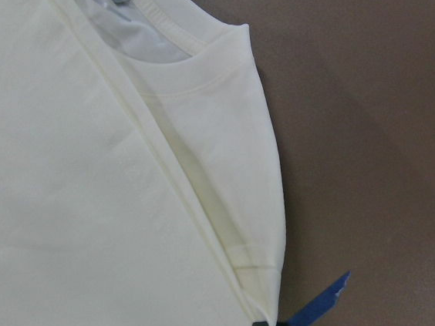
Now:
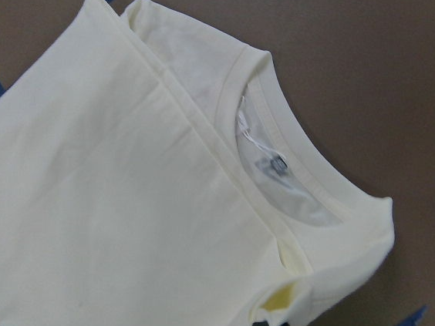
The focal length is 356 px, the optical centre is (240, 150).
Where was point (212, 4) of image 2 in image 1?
out of view
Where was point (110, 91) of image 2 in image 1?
out of view
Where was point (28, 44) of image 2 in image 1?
out of view
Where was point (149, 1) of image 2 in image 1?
out of view
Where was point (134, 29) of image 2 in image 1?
out of view
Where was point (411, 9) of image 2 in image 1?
out of view
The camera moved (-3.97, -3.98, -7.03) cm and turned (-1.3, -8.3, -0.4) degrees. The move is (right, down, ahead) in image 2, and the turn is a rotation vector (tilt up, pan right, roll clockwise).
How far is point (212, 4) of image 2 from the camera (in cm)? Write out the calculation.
In image 1: out of view, so can't triangulate
Depth: about 33.0 cm
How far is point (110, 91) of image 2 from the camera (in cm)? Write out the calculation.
In image 1: out of view, so can't triangulate
Depth: about 34.4 cm
